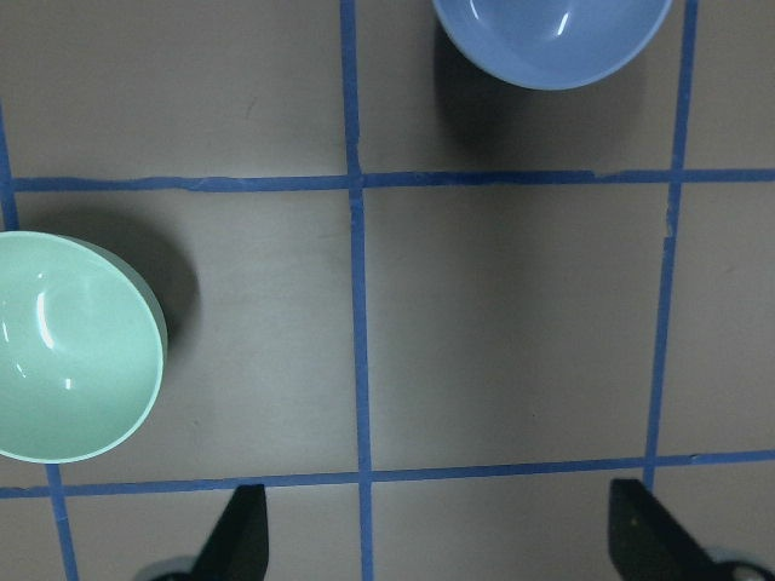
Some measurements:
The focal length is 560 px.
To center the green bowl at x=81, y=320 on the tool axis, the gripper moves twenty-four centimetres to the left and one centimetre up.
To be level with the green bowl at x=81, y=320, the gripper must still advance twenty-four centimetres.
